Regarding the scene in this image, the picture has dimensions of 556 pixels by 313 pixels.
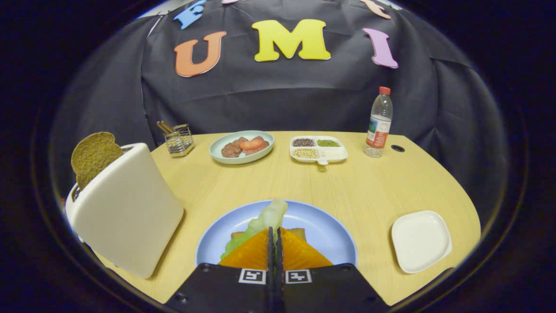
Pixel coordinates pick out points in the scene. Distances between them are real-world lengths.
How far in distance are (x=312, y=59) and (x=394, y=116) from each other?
550 millimetres

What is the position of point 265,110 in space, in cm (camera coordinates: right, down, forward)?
(-6.1, -25.0, 69.1)

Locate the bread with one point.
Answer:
(300, 233)

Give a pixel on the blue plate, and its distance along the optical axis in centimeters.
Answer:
(324, 225), 19.1 centimeters

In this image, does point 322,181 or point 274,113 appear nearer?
point 322,181

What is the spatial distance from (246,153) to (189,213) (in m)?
0.256

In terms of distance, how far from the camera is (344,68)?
0.558m

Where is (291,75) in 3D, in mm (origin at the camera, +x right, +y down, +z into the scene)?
(61, -427, 608)

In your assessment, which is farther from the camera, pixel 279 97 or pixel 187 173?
pixel 279 97

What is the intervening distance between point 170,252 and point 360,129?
2.912ft

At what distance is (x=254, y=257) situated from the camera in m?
0.081

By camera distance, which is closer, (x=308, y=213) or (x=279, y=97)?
(x=308, y=213)

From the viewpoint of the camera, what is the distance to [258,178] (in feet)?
1.113

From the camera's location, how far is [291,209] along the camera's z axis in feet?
0.736

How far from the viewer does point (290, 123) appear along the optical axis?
0.717 meters

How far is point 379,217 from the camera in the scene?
0.664ft

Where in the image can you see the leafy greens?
[263, 222]

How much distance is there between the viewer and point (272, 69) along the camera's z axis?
1.968 feet

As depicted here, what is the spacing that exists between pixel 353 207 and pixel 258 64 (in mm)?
730

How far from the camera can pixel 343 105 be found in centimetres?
65.2
